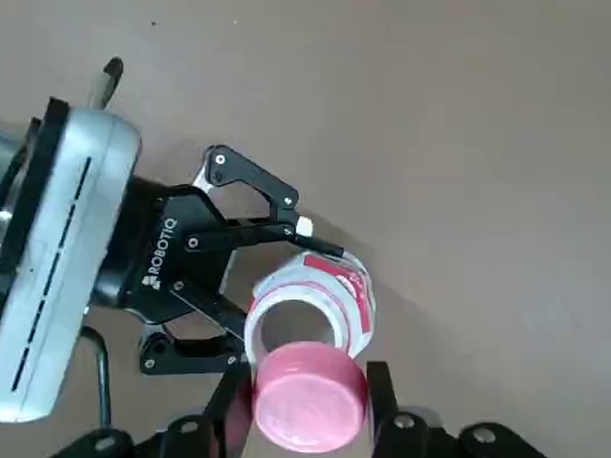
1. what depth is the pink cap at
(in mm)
134
